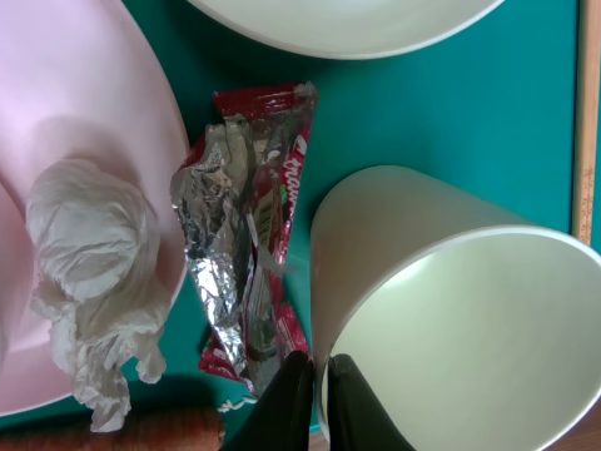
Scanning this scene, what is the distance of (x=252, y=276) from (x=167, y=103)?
60 millimetres

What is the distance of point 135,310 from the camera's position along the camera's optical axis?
13.6 centimetres

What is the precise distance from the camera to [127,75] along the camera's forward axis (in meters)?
0.129

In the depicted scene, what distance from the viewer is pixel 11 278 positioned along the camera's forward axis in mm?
125

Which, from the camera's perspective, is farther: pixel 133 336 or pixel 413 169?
pixel 413 169

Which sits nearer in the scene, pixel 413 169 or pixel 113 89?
pixel 113 89

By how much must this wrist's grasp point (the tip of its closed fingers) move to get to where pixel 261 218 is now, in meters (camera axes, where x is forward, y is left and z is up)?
(0.037, 0.017, 0.036)

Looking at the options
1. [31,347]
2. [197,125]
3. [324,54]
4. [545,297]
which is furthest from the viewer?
[31,347]

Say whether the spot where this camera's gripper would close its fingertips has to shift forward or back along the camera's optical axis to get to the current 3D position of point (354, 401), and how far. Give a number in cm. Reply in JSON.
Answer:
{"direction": "back", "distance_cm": 2.7}

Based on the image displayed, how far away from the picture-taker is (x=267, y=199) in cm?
13.3

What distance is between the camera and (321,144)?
0.508 feet

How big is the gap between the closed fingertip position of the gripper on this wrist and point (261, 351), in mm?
50

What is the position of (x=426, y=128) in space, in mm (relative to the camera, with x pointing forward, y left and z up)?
(156, -49, 38)

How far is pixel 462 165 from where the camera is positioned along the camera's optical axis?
6.43 inches

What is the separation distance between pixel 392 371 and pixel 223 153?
0.094 metres

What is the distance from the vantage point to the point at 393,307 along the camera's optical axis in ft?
0.531

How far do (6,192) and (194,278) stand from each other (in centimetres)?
7.2

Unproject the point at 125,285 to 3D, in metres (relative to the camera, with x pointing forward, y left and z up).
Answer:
(0.136, 0.057, -0.020)

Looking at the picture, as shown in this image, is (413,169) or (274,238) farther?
(413,169)

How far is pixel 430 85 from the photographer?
5.89 inches

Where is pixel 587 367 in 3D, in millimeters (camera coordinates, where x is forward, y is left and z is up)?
(105, -78, -38)

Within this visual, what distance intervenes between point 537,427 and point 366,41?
11.6 cm

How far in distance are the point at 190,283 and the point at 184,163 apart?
0.062 meters

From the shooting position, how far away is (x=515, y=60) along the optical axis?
0.149m

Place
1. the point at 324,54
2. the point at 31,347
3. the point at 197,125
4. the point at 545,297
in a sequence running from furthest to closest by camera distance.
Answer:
the point at 31,347 → the point at 197,125 → the point at 545,297 → the point at 324,54

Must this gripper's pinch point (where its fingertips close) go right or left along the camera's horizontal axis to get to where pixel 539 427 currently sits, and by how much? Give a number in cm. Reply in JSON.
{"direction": "right", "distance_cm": 6.3}

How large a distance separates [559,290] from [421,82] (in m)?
0.086
